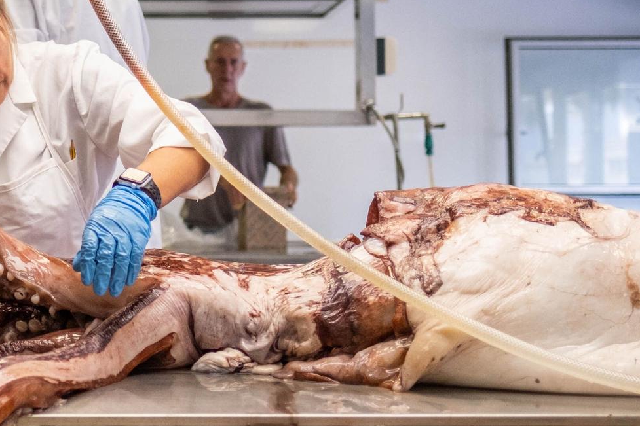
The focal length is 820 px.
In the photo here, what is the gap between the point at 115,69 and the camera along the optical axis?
2.14m

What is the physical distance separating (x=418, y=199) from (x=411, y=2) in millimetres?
6247

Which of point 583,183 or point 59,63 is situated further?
point 583,183

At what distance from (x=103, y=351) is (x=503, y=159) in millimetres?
6860

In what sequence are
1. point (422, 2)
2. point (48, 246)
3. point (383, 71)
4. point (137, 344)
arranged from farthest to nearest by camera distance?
point (422, 2) > point (383, 71) > point (48, 246) > point (137, 344)

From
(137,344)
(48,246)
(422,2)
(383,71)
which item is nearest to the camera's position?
(137,344)

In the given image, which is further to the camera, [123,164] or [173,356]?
[123,164]

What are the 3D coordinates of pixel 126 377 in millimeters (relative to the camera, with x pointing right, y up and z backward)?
(-380, -326, -1578)

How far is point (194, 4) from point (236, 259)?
152 centimetres

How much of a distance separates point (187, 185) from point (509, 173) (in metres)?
6.38

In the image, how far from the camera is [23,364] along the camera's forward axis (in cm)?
133

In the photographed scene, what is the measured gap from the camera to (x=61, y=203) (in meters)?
2.11

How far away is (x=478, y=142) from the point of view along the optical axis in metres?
7.96

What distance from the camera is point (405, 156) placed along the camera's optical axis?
26.1ft

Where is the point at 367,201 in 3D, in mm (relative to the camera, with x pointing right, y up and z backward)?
(409, 109, -7609)

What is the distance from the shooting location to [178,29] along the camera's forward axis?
7.21 metres

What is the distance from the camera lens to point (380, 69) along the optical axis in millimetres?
4368

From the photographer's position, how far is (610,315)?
5.70ft

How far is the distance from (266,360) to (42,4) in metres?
1.78

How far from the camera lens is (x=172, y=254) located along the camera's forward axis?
6.22ft

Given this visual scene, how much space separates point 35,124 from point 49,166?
12cm

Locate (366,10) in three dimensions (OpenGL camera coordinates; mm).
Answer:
(214, 979, -4016)

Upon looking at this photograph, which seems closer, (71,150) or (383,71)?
(71,150)
